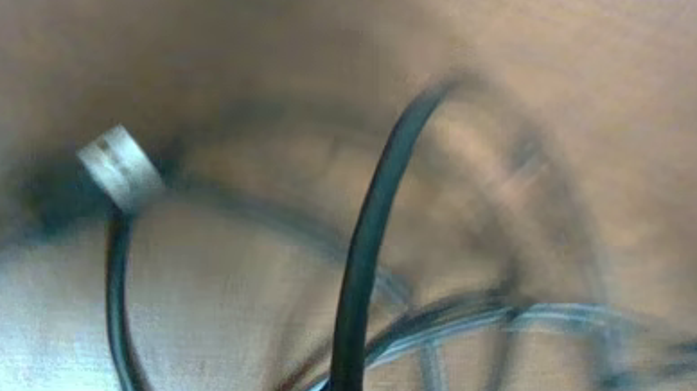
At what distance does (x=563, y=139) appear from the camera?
23.4 centimetres

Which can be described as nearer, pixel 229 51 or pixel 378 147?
pixel 229 51

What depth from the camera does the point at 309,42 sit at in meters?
0.189

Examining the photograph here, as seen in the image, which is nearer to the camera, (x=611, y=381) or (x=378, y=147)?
(x=378, y=147)

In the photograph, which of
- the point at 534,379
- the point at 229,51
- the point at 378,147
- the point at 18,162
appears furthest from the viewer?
the point at 534,379

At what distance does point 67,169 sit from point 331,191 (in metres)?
0.079

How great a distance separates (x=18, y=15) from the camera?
0.503 ft

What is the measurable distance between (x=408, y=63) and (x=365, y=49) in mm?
17

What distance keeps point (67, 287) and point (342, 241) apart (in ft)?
0.274

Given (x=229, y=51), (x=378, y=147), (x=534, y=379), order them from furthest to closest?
(x=534, y=379) → (x=378, y=147) → (x=229, y=51)

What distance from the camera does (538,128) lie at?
0.229m

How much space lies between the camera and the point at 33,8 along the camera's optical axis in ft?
0.508

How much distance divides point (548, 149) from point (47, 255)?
0.591 ft

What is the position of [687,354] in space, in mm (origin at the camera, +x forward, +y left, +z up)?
(266, -155, -73)

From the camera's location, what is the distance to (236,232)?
17.7 centimetres

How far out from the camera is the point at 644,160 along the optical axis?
0.255 m

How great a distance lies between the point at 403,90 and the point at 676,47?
0.475 ft

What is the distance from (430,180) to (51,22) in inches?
4.98

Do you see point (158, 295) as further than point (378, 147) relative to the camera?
No

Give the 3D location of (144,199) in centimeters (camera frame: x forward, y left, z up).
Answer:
(16.5, 5.8, -0.1)

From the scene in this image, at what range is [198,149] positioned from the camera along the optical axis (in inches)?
6.79

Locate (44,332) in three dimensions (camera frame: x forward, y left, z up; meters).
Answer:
(0.153, 0.082, -0.037)

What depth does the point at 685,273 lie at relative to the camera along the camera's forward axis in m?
0.265
